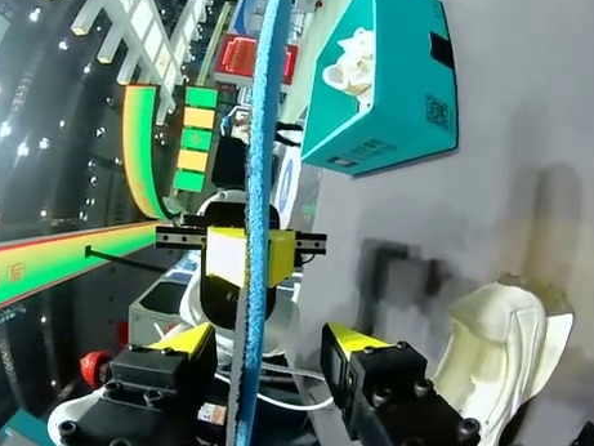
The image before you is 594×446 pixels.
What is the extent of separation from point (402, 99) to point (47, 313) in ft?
23.624

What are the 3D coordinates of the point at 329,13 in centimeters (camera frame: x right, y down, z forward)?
(78.0, -425.2, 435.4)

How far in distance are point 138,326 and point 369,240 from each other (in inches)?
228.60

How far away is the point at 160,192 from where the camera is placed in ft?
23.923

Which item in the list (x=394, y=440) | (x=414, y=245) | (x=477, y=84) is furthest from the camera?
(x=414, y=245)

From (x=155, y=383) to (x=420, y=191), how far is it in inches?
16.36

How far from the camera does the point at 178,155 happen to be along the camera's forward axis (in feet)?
23.342

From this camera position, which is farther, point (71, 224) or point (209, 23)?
point (209, 23)

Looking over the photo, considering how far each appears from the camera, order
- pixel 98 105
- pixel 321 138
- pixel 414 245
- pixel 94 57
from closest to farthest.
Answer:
1. pixel 414 245
2. pixel 321 138
3. pixel 94 57
4. pixel 98 105

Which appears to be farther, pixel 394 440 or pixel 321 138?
pixel 321 138

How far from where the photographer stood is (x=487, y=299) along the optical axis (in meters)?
0.146

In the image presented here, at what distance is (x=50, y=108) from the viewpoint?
350.6 centimetres

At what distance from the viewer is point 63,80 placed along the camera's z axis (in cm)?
354.4

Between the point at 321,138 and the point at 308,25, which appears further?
the point at 308,25

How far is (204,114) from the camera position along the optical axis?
7.046m

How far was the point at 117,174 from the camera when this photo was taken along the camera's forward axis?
20.425 ft

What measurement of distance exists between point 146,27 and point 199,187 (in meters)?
4.906

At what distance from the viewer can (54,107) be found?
3.592 metres

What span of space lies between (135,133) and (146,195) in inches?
70.38

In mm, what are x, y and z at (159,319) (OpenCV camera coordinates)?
(-2800, 1989, 4862)

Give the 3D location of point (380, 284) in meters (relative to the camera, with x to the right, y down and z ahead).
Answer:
(0.149, 0.106, 0.458)

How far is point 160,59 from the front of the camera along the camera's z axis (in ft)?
19.760

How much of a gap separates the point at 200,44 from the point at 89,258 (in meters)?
7.013
